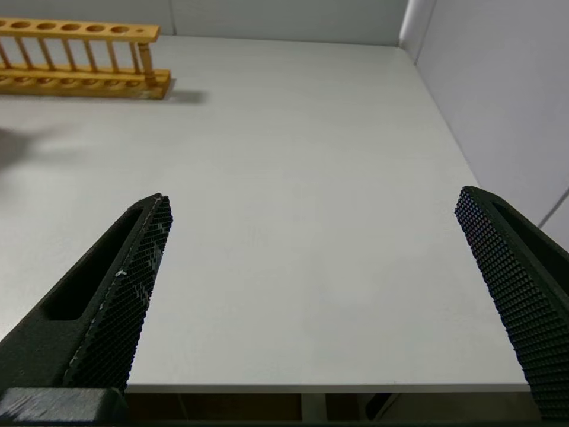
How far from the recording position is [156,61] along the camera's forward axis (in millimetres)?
610

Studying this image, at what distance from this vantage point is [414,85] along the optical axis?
0.609m

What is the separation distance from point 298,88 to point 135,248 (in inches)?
20.55

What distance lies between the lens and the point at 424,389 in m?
0.281

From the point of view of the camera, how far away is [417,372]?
0.284 meters

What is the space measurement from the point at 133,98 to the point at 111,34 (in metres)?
0.085

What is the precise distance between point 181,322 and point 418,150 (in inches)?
14.00

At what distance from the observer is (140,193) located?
402 millimetres

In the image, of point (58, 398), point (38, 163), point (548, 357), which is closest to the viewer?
point (58, 398)

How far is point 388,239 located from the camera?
1.243 ft

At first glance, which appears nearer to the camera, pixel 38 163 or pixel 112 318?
pixel 112 318

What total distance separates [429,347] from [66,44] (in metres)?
0.551

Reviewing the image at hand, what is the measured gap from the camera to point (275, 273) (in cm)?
34.1

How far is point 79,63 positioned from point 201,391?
0.543 metres

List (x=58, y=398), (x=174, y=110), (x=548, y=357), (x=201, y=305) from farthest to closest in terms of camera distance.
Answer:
(x=174, y=110) > (x=201, y=305) > (x=548, y=357) > (x=58, y=398)

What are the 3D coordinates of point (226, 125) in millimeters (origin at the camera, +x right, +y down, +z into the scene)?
(-76, -114, 500)

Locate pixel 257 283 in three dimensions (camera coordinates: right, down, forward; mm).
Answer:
(-23, 60, 332)

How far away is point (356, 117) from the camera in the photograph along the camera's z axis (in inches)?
21.06

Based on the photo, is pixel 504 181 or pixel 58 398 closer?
pixel 58 398

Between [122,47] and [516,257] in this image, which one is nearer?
[516,257]

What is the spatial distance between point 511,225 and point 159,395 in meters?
0.280

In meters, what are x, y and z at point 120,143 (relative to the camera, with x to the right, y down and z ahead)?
(-0.196, -0.084, 0.461)

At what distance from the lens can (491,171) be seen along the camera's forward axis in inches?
17.16
